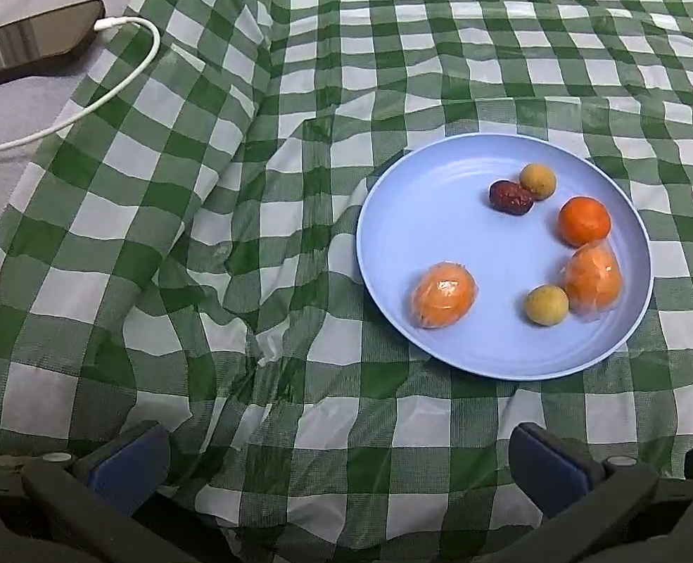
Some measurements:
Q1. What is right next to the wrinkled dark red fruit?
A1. A small round yellowish-brown fruit is right next to it.

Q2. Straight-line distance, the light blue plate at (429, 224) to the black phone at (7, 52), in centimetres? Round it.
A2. 33 cm

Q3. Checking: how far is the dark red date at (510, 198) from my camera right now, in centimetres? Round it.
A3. 35 cm

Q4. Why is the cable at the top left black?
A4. It isn't black; the cable is white.

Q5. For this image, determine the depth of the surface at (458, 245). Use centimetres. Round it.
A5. 35 cm

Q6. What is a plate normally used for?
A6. A plate is normally used for holding and serving food.

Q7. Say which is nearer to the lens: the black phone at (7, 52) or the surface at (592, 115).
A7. The black phone at (7, 52)

